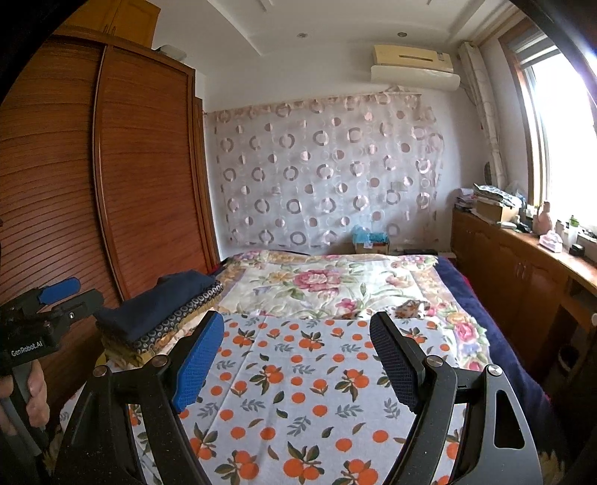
**From this vantage point, how far off is the surface at (452, 273)? Use centimeters.**
116.8

**In this picture, how far from the camera is the surface at (288, 178)? Use centimeters.**
205.0

**depth check: the surface at (240, 329) vs the surface at (198, 406), which is farther**
surface at (240, 329)

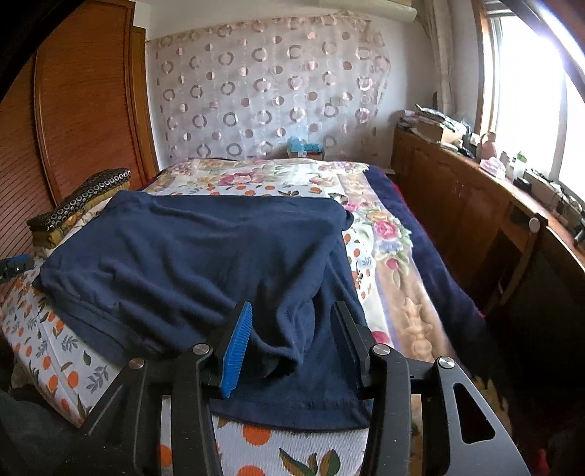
**From this vantage point, how far off is the surface at (248, 72)? Use centimeters.**
150.2

**In this picture, how far from the camera is the surface at (328, 60)? Use centimeters.**
139.2

**depth check: the surface at (257, 74) vs the surface at (110, 185), which is farther**
surface at (257, 74)

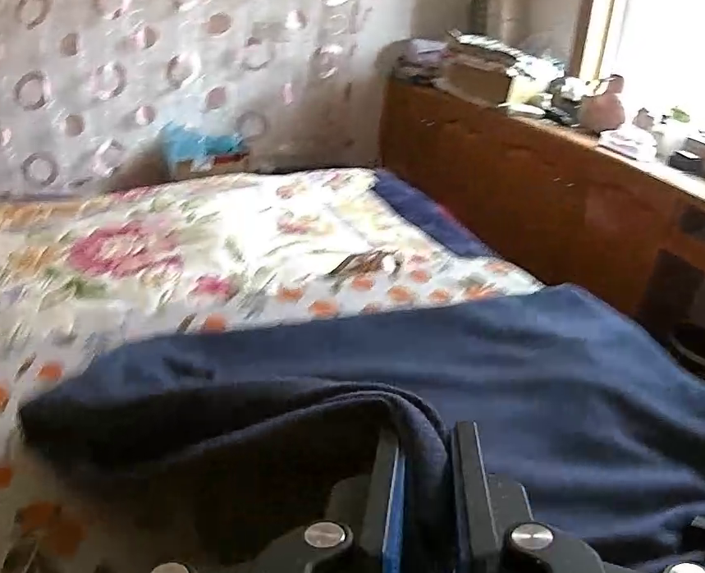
**From this vantage point, how far off is the surface at (283, 222)? Use centimeters.**
122.3

**In this picture, how far from the camera is the surface at (10, 152)? Use centimeters.**
157.7

**depth check: the surface at (610, 355) vs the surface at (574, 525), which is farther**
surface at (610, 355)

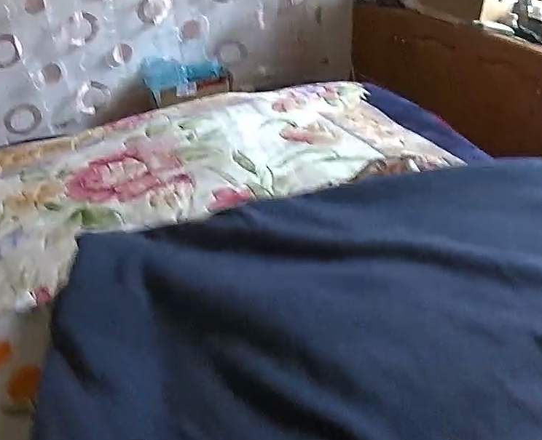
**From this vantage point, how far off is the surface at (436, 83)? Use centimeters.**
165.6

**In this picture, how far from the camera is the surface at (527, 82)? Use centimeters.**
128.6

**depth check: the surface at (12, 99) vs the surface at (489, 329), which is farther**
surface at (12, 99)

